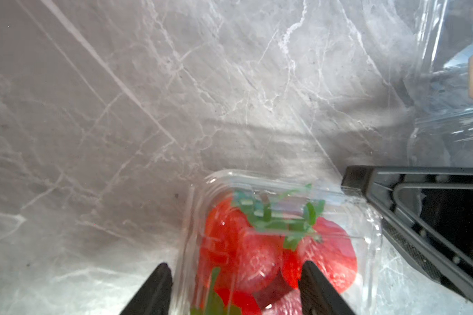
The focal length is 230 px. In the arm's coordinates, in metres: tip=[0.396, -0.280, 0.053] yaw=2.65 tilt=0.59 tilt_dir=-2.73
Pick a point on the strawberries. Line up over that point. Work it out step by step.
Strawberries: pixel (251, 261)
Going straight down, the gripper lands at: (239, 274)
Offset right in the picture ≈ 0.002 m
Offset up in the picture ≈ 0.008 m
Picture right, in the arm's axes = (cos(yaw), sin(yaw)) = (cos(2.65), sin(2.65)) = (-0.882, 0.472)
Picture up, in the arm's axes = (-sin(yaw), cos(yaw)) = (-0.472, -0.882)
Move = offset right × picture right + offset up × picture up = 0.002 × (-0.882, 0.472) + 0.008 × (-0.472, -0.882) = (-0.006, -0.006) m
Target = tip + move = (0.396, -0.280) + (-0.006, -0.006) = (0.390, -0.286) m
Distance to move = √((-0.006)² + (-0.006)²) = 0.008 m
Lined up already (within 0.02 m)? 0.008 < 0.02, so yes
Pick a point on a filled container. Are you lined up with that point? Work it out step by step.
Filled container: pixel (272, 178)
Going straight down, the gripper lands at: (239, 274)
Offset right in the picture ≈ 0.036 m
Offset up in the picture ≈ 0.031 m
Picture right, in the arm's axes = (cos(yaw), sin(yaw)) = (cos(2.65), sin(2.65)) = (-0.882, 0.472)
Picture up, in the arm's axes = (-sin(yaw), cos(yaw)) = (-0.472, -0.882)
Move = offset right × picture right + offset up × picture up = 0.036 × (-0.882, 0.472) + 0.031 × (-0.472, -0.882) = (-0.046, -0.010) m
Target = tip + move = (0.396, -0.280) + (-0.046, -0.010) = (0.350, -0.290) m
Distance to move = √((-0.046)² + (-0.010)²) = 0.047 m
Lined up (within 0.02 m)? 0.047 ≥ 0.02, so no
